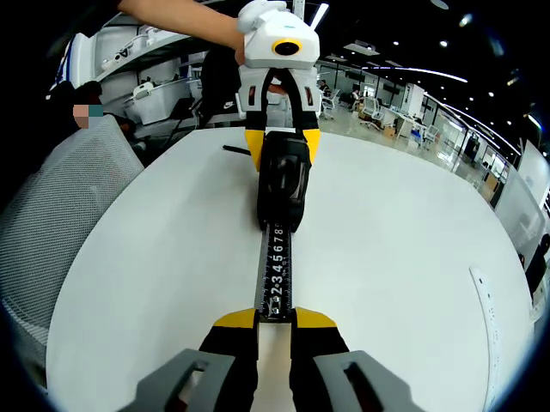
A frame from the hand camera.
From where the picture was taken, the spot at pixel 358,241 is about 0.17 meters away.
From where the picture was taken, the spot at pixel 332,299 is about 0.13 meters away.
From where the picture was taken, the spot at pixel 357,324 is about 0.11 meters away.
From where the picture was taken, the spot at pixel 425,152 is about 2.72 meters away.
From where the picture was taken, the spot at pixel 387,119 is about 2.98 meters away.
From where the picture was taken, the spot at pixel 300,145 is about 0.14 meters away.
